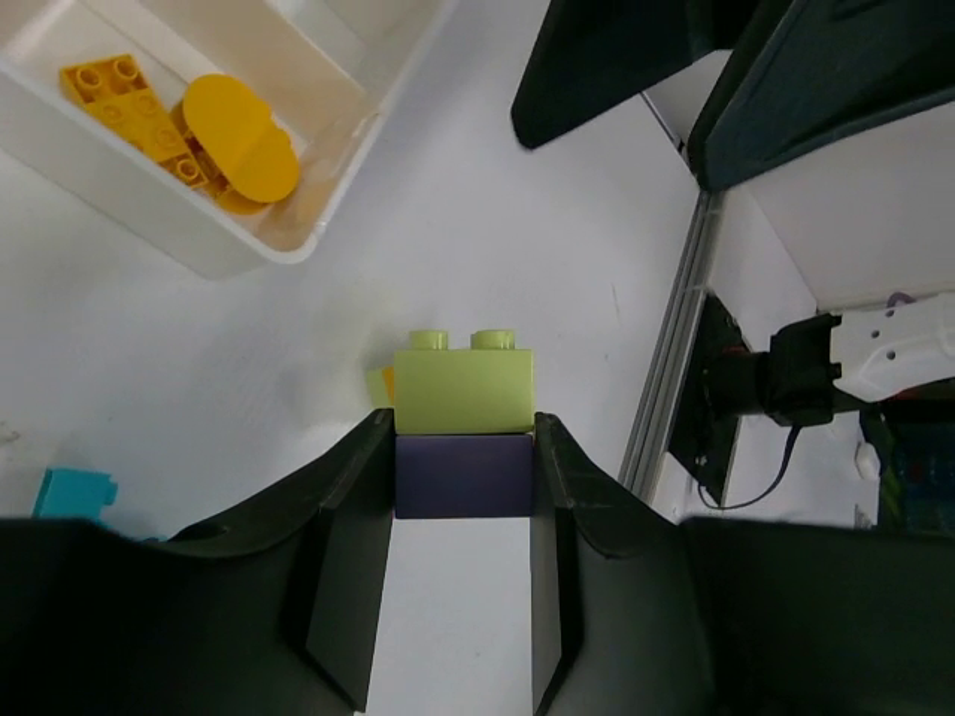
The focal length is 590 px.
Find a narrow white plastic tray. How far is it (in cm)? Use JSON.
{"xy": [330, 75], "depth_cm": 28.5}
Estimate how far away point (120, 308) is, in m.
0.269
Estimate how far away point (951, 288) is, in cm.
74.4
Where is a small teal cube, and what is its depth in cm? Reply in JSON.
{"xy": [70, 492], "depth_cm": 22.4}
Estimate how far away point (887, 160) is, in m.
0.633
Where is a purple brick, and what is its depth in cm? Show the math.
Position in the image: (449, 476)
Edge pixels: (463, 436), (464, 517)
Size in pixels = √((464 − 463)² + (517 − 436)²) = 81 px
Physical size ≈ 1.9 cm
Distance = focal length × physical size ÷ size in pixels = 590 × 1.9 ÷ 81 = 13.8 cm
